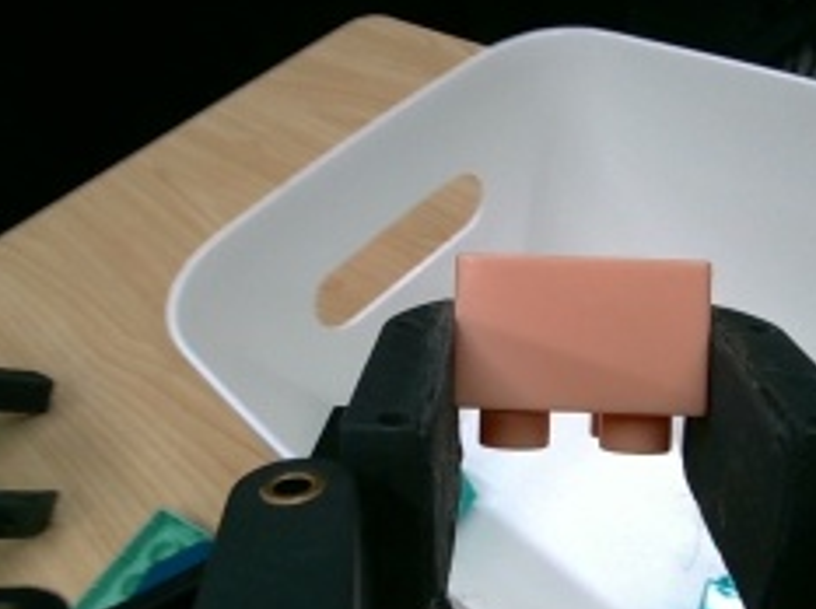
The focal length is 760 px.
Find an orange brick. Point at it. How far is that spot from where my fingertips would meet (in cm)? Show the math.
Where the fingertips would meet: pixel (573, 387), depth ≈ 11.2 cm
Orange brick: pixel (579, 351), depth ≈ 9.7 cm
Ahead = object depth - fingertip depth = 9.7 - 11.2 = -1.5 cm
Right of the fingertips ≈ 0.0 cm
Down from the fingertips ≈ -0.5 cm
Distance = √(ahead² + right² + down²) = √((-1.5)² + 0.0² + (-0.5)²) = 1.6 cm
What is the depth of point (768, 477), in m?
0.077
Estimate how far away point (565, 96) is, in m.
0.289
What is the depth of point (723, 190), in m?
0.273
